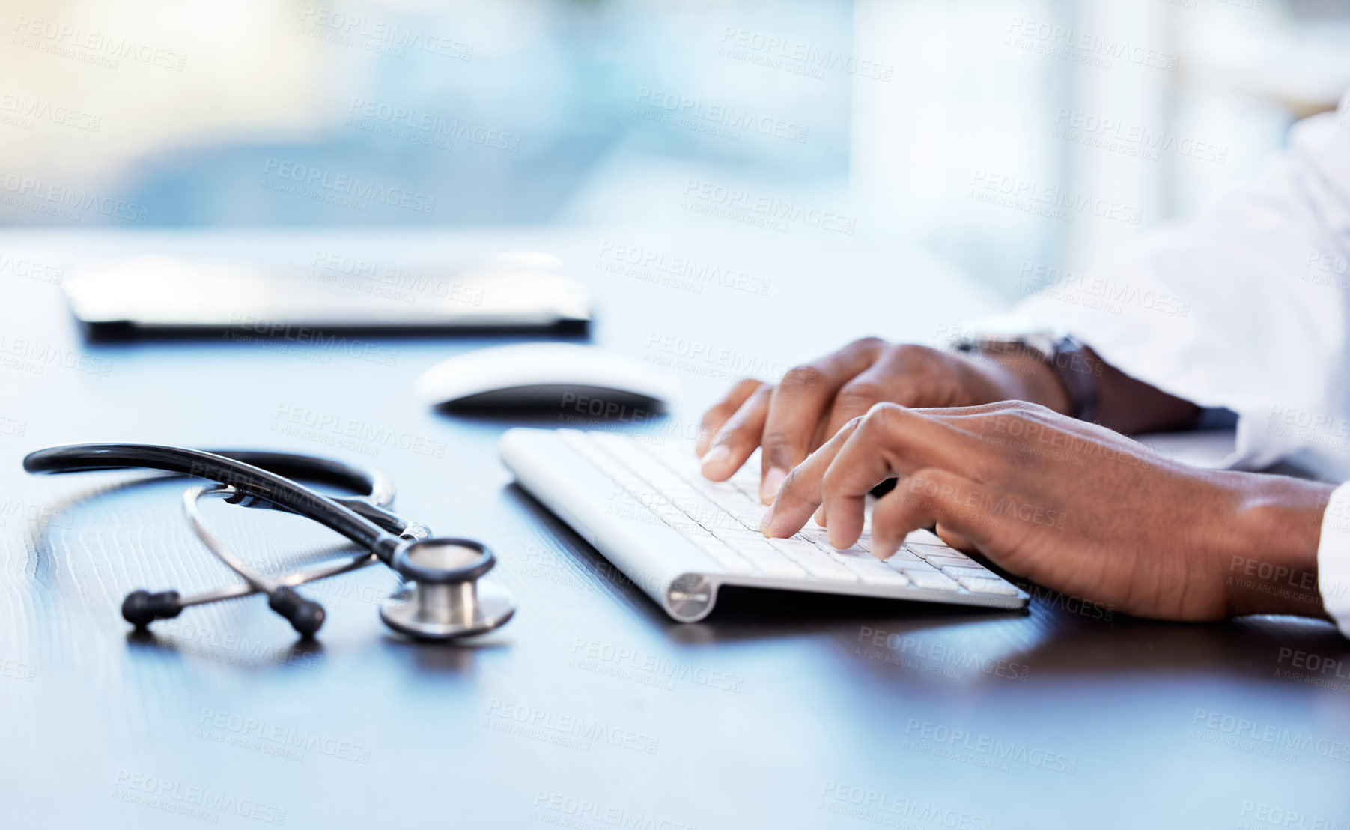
- the white computer mouse @ <547, 380> camera distance: 86.2 cm
- the black wristwatch @ <1049, 353> z-depth: 87.7 cm
- sensor-to-white computer keyboard @ <719, 530> distance: 64.5 cm
- distance camera to the stethoscope @ <356, 517>: 62.8 cm
- point <1276, 383> vs point <573, 637> farther: point <1276, 383>
- distance from camera to point <1151, 415>: 87.1 cm
